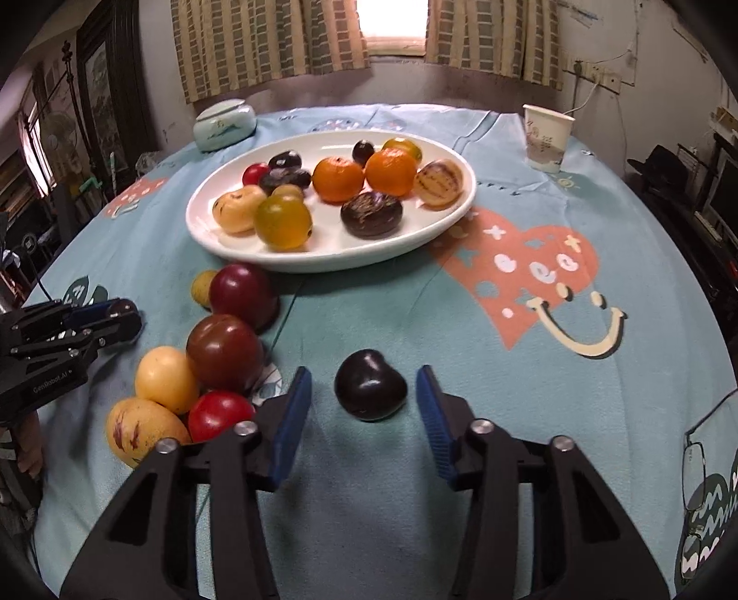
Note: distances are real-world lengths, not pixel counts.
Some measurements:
[request] What's the as-the-crow-flies distance from pixel (151, 171) to pixel (601, 353)? Use a full sentence.
[reply] In the real scene, pixel (151, 171) and pixel (601, 353) are separated by 0.737 metres, point to point.
[request] What's the as-the-crow-flies distance from pixel (285, 494) to pixel (318, 110)? Use a full sentence.
[reply] In the real scene, pixel (285, 494) and pixel (318, 110) are separated by 0.659 metres, point to point.
[request] What's the as-the-crow-flies distance from pixel (559, 156) to pixel (209, 83)? Use a full sentence.
[reply] In the real scene, pixel (559, 156) and pixel (209, 83) are separated by 1.272 metres, point to point.
[request] depth of pixel (318, 110)
Use a full sentence.
[reply] Along the camera's viewing axis, pixel (318, 110) is 0.518 metres out.
[request] What distance separates pixel (151, 171) from the camera? Use a full sentence.
[reply] The depth of pixel (151, 171) is 0.428 metres.
